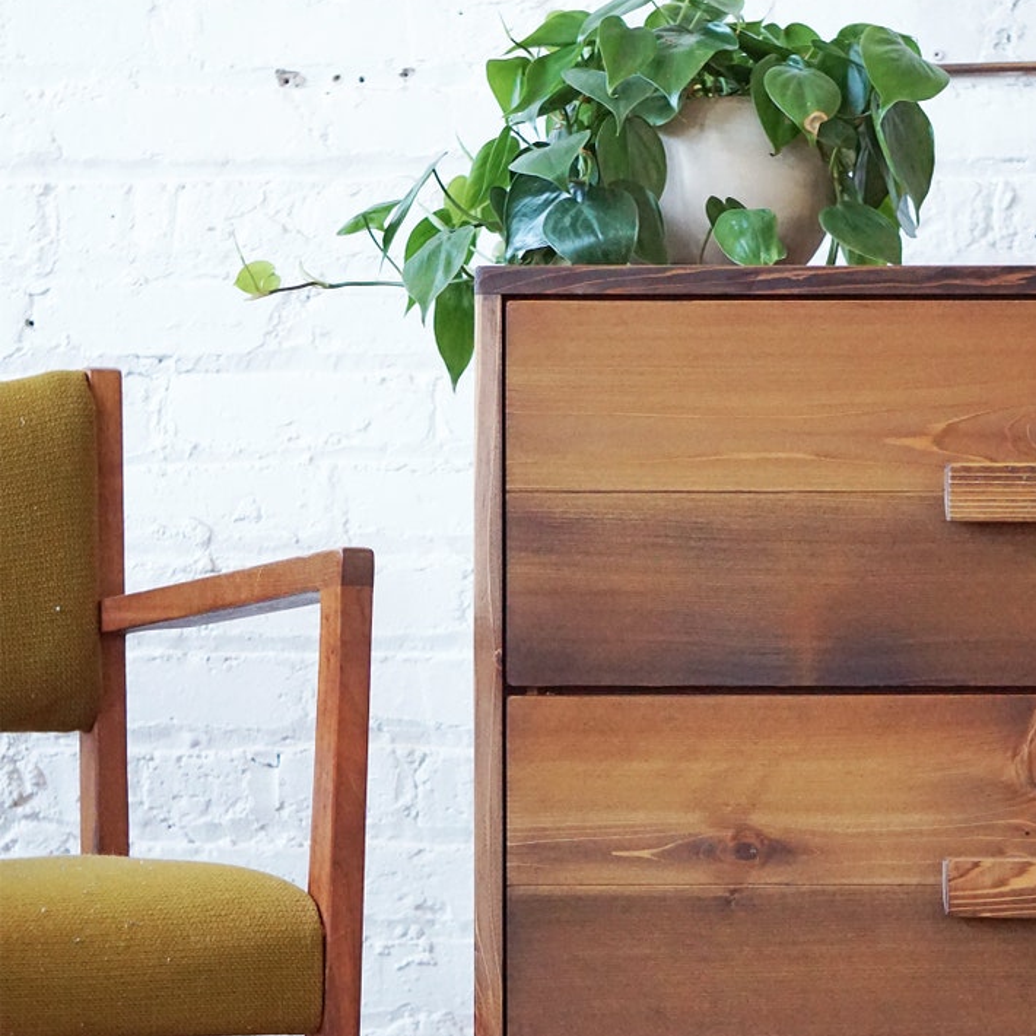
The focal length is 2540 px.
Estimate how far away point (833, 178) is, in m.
1.644
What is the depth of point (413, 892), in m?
1.948
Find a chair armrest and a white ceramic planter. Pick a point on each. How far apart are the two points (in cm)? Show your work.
Chair armrest: at (238, 591), depth: about 159.1 cm
White ceramic planter: at (737, 174), depth: about 161.6 cm
Gap in the image plane: about 41.2 cm
Depth gap = 161.6 - 159.1 = 2.5 cm
Total distance = sqrt(gap in the image plane^2 + depth gap^2) = sqrt(41.2^2 + 2.5^2) = 41.3 cm
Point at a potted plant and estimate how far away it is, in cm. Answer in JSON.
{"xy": [628, 148], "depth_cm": 160.2}
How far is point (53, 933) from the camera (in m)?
1.408
